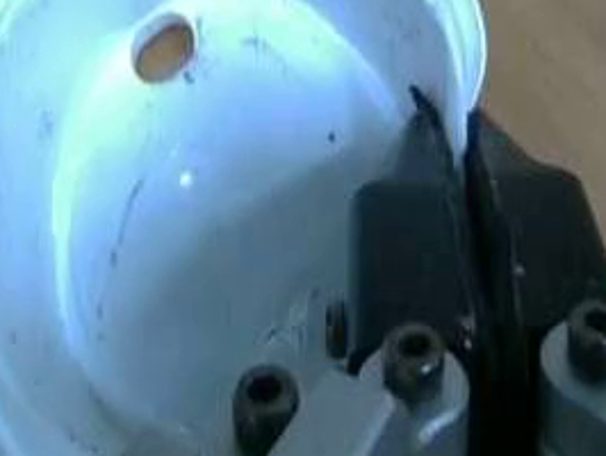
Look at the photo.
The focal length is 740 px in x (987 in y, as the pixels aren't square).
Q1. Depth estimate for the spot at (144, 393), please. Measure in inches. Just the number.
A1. 5.3

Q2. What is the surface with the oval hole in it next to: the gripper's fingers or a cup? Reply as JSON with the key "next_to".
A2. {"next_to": "the gripper's fingers"}

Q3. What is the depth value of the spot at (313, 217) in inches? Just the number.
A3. 5.5

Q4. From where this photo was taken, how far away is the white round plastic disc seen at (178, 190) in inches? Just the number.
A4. 5.6

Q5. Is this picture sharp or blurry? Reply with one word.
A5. Blurry

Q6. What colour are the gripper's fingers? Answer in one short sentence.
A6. The gripper's fingers are black.

